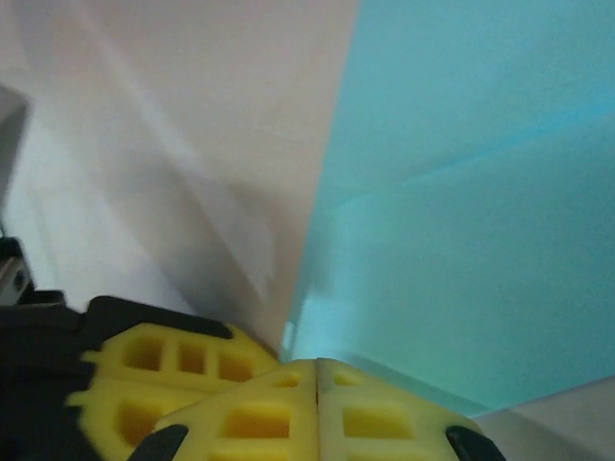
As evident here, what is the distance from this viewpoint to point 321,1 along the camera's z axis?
0.079 metres

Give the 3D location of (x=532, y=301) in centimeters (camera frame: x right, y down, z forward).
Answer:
(3.8, 1.2, 6.9)

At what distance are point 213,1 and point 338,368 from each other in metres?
0.089

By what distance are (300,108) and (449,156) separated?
35mm

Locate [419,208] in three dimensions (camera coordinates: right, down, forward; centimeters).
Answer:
(2.1, -0.4, 7.8)

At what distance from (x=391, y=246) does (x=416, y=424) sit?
0.112ft

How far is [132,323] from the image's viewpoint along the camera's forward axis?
0.111 metres

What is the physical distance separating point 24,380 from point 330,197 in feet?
0.255

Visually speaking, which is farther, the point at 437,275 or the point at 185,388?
the point at 185,388

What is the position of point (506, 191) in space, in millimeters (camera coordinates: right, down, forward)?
(32, -6, 66)

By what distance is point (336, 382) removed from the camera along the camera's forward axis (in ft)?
0.265

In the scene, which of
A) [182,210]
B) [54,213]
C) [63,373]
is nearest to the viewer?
[63,373]

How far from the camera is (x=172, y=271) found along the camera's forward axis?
0.522ft

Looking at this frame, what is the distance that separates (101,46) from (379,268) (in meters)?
0.125

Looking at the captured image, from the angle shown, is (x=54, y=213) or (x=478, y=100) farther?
(x=54, y=213)

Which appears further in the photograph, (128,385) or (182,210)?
(182,210)

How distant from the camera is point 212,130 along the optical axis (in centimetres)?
11.5

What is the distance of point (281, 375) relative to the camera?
8.2cm

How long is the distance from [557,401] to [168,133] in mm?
122

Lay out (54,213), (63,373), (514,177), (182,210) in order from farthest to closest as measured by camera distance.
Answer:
(54,213) → (182,210) → (63,373) → (514,177)

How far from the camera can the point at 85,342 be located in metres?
0.100

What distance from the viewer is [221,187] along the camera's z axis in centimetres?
12.0

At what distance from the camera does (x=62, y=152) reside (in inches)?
8.01
